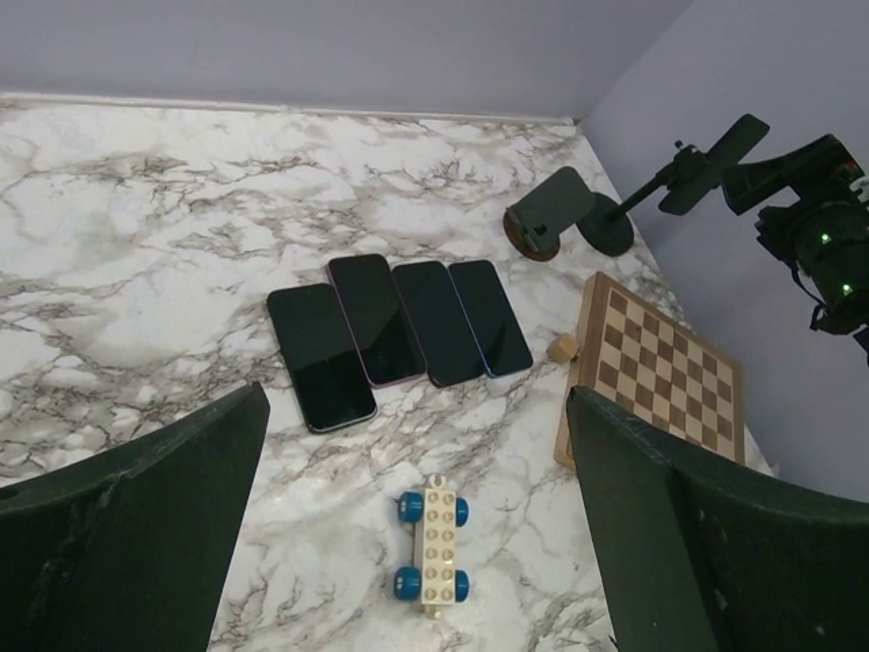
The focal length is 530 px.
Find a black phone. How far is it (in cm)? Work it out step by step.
Position in the image: (427, 291)
Opposite edges: (418, 262), (460, 381)
Apparent size = √((460 − 418)² + (381 − 262)²) = 126 px
Real size ≈ 14.5 cm
Distance = focal length × real size ÷ apparent size = 530 × 14.5 ÷ 126 = 61.0 cm
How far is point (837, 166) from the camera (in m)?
0.477
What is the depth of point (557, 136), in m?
0.886
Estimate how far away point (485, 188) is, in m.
0.741
